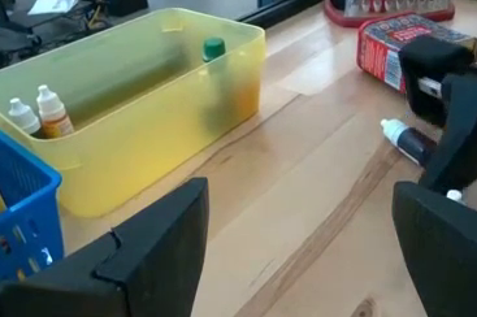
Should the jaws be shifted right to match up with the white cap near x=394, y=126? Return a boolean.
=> true
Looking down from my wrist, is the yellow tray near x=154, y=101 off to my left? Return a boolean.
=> true
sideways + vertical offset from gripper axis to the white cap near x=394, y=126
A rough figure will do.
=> right 8 cm / down 5 cm
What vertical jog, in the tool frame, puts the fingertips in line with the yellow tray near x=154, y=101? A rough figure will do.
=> down 2 cm
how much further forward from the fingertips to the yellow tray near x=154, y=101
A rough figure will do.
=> ~15 cm
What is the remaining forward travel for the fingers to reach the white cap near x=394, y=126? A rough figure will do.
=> ~18 cm
